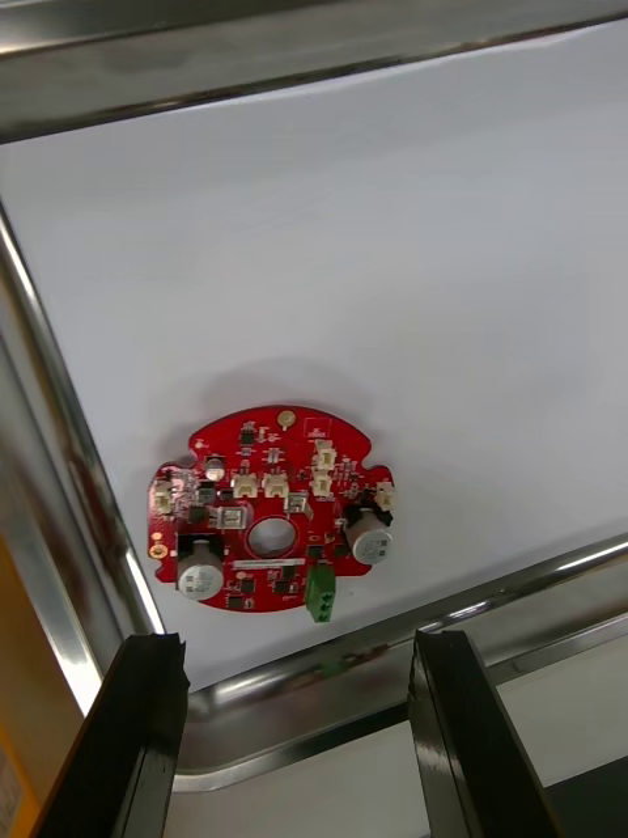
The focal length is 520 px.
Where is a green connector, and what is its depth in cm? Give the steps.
Location: (321, 583)
Opposite edges: (319, 564), (319, 621)
Apparent size = 621 - 564 = 57 px
Physical size ≈ 2.2 cm
Distance = focal length · physical size / apparent size = 520 · 2.2 / 57 = 20.1 cm
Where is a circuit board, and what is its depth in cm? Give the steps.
Location: (278, 507)
Opposite edges: (150, 493), (389, 524)
Apparent size = √((389 - 150)² + (524 - 493)²) = 241 px
Physical size ≈ 8.7 cm
Distance = focal length · physical size / apparent size = 520 · 8.7 / 241 = 18.8 cm
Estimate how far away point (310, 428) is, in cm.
18.1
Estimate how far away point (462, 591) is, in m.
0.231
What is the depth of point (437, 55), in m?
0.174
